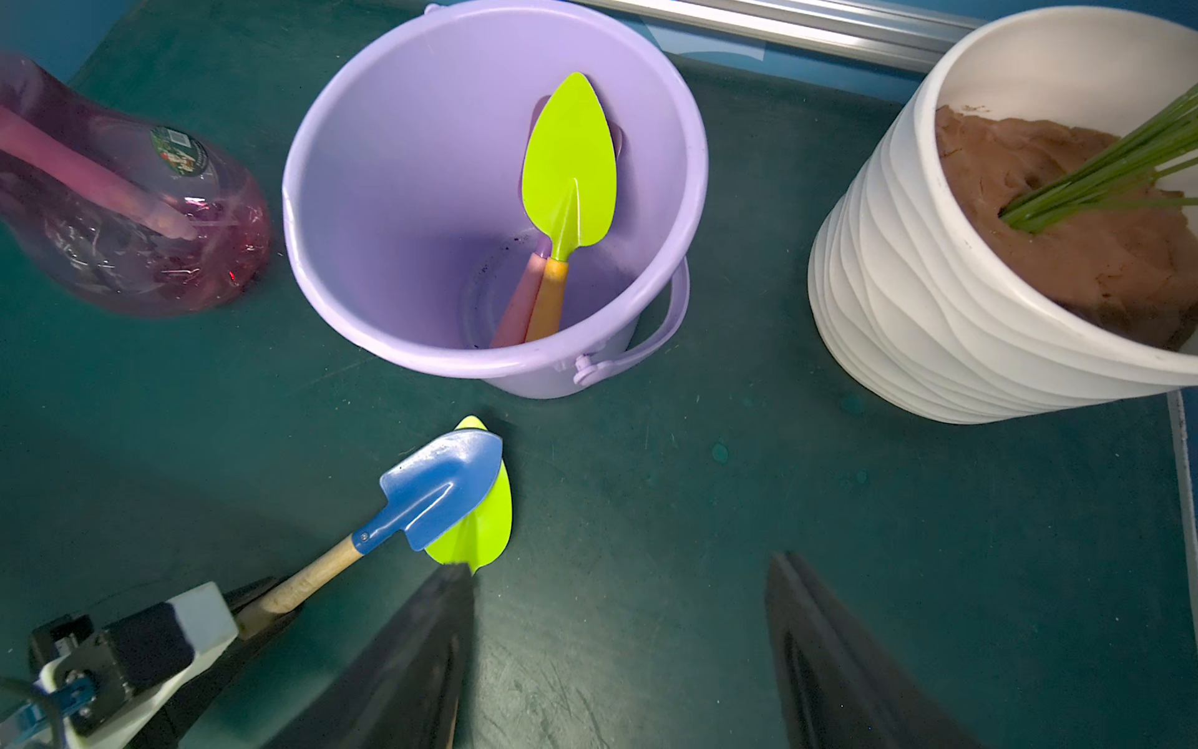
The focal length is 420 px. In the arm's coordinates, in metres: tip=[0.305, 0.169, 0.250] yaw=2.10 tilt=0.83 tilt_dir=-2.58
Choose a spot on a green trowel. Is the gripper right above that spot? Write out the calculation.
Green trowel: pixel (570, 168)
Going straight down, the gripper lands at: (618, 549)
Error right in the image ~ -0.031 m
Error up in the image ~ 0.228 m
Image right, in the arm's axes = (cos(yaw), sin(yaw)) = (cos(2.10), sin(2.10)) = (-0.505, 0.863)
Image up, in the arm's axes = (-sin(yaw), cos(yaw)) = (-0.863, -0.505)
Move = error right * image right + error up * image up = -0.031 * (-0.505, 0.863) + 0.228 * (-0.863, -0.505) = (-0.181, -0.142) m
Goal = tip + move = (0.305, 0.169) + (-0.181, -0.142) = (0.124, 0.027) m
Distance to move = sqrt((-0.181)**2 + (-0.142)**2) = 0.230 m
Lined up (within 0.02 m)? 0.230 >= 0.02, so no
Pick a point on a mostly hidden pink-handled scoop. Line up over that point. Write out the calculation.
Mostly hidden pink-handled scoop: pixel (518, 305)
Going straight down, the gripper lands at: (618, 549)
Error right in the image ~ -0.076 m
Error up in the image ~ 0.164 m
Image right, in the arm's axes = (cos(yaw), sin(yaw)) = (cos(2.10), sin(2.10)) = (-0.505, 0.863)
Image up, in the arm's axes = (-sin(yaw), cos(yaw)) = (-0.863, -0.505)
Move = error right * image right + error up * image up = -0.076 * (-0.505, 0.863) + 0.164 * (-0.863, -0.505) = (-0.103, -0.148) m
Goal = tip + move = (0.305, 0.169) + (-0.103, -0.148) = (0.202, 0.021) m
Distance to move = sqrt((-0.103)**2 + (-0.148)**2) = 0.180 m
Lined up already (within 0.02 m)? 0.180 >= 0.02, so no
